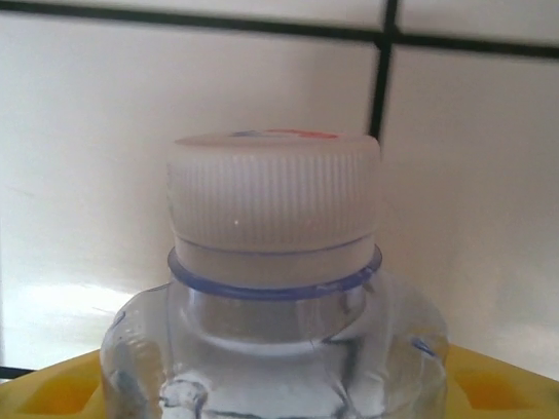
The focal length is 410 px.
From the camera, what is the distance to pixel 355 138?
89mm

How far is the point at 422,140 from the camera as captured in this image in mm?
100

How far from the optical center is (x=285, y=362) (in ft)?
0.216

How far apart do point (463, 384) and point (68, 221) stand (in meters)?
0.098

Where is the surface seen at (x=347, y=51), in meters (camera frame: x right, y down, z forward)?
(0.016, -0.037, 0.096)

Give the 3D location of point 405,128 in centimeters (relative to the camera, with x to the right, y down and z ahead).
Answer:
(3.1, -2.0, 9.9)

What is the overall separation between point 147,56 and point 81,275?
60 millimetres

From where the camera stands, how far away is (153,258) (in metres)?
0.107

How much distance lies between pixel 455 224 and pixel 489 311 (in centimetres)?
2.6

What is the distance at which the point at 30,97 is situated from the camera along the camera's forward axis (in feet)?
0.321

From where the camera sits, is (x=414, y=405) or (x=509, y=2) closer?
(x=414, y=405)

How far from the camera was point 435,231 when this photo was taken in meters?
0.105

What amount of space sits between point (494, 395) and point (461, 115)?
0.062 metres

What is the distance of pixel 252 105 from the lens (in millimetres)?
98

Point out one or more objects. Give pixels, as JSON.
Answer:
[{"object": "clear white-capped bottle", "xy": [274, 264]}]

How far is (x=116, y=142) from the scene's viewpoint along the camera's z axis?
100mm

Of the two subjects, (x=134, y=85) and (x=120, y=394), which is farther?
(x=134, y=85)
